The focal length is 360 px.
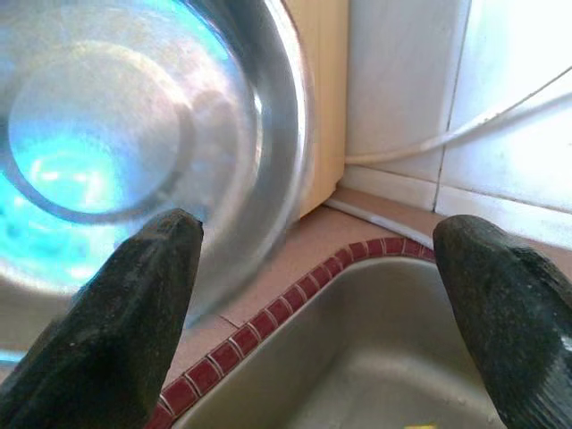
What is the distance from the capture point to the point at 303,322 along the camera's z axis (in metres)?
0.312

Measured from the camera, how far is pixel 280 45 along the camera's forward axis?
136mm

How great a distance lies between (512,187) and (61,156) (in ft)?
1.245

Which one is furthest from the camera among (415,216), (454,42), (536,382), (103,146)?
(415,216)

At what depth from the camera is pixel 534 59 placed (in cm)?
30.8

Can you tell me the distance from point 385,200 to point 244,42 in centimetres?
33.6

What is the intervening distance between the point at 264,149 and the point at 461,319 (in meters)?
0.103

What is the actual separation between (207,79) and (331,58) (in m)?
0.243

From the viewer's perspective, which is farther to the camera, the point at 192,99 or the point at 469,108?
the point at 469,108

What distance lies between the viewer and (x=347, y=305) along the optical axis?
0.356 metres

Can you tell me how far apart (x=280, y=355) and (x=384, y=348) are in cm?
14.3

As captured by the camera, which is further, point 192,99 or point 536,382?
point 192,99

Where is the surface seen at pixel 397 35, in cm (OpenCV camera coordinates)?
(11.7, -18.2, 37.2)

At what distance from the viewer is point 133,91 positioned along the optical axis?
0.138 m

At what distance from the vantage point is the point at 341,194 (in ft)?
1.505

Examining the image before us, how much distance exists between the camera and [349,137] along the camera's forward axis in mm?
449

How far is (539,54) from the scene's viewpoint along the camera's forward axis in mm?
305

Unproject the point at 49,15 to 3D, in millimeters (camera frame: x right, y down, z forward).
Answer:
(-85, -70, 129)

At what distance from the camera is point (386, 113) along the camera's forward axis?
40.8 centimetres

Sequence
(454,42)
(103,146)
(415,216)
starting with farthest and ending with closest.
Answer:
(415,216)
(454,42)
(103,146)

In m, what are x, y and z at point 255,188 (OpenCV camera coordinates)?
(-0.013, -0.009, 0.157)

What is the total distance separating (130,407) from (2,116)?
120mm

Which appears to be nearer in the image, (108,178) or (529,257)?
(529,257)
